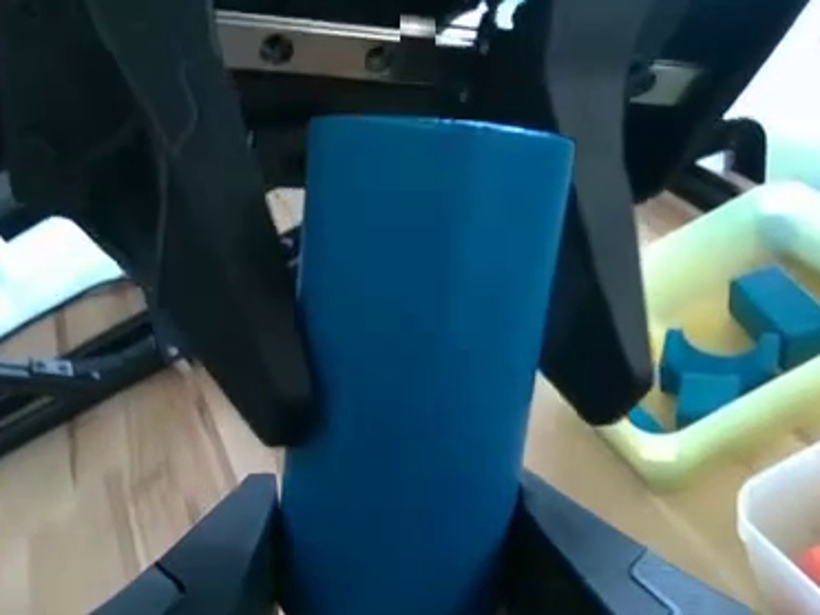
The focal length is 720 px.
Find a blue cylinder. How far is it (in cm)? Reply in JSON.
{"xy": [434, 206], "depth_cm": 7.4}
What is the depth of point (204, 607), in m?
0.066
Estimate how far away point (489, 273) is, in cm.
7.6
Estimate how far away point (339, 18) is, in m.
0.128
